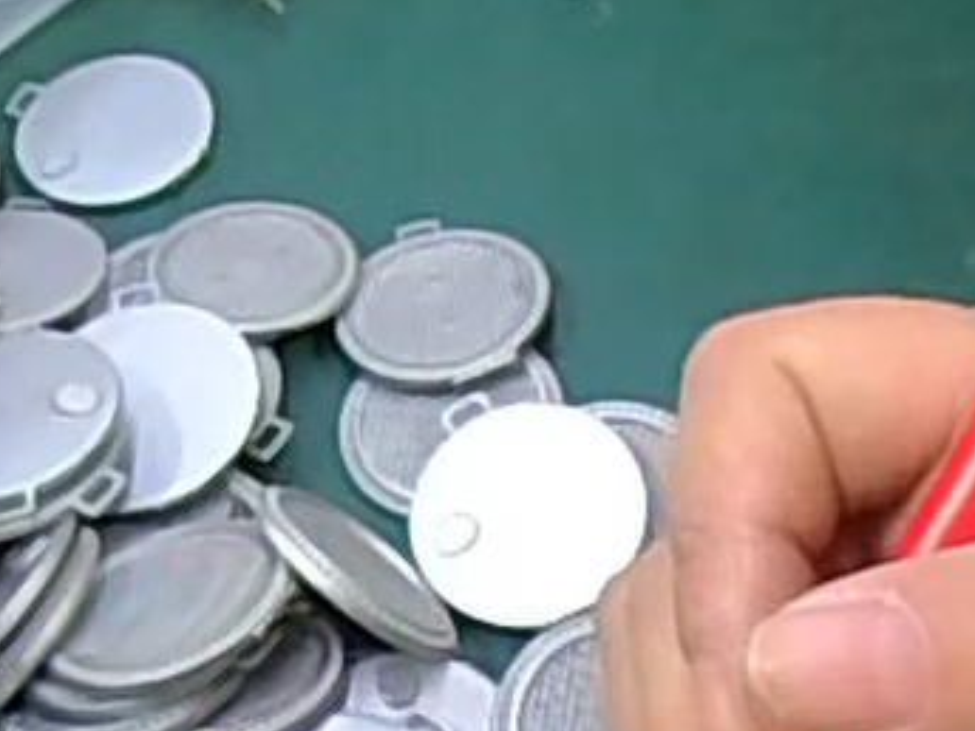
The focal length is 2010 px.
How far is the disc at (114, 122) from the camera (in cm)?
42.5
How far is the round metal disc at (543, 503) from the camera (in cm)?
35.3
